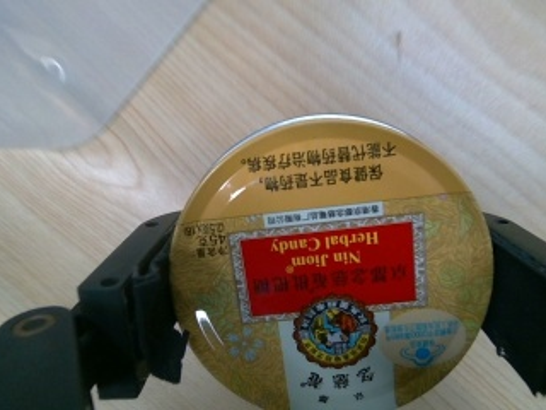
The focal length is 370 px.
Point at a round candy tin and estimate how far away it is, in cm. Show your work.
Location: (331, 257)
Edge pixels: (171, 262), (490, 262)
Size in pixels = 490 - 171 = 319 px
Real size ≈ 6.5 cm
Distance = focal length × real size / size in pixels = 370 × 6.5 / 319 = 7.5 cm
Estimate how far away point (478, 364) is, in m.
0.14
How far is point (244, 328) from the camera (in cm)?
7.7
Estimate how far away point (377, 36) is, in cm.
13.2
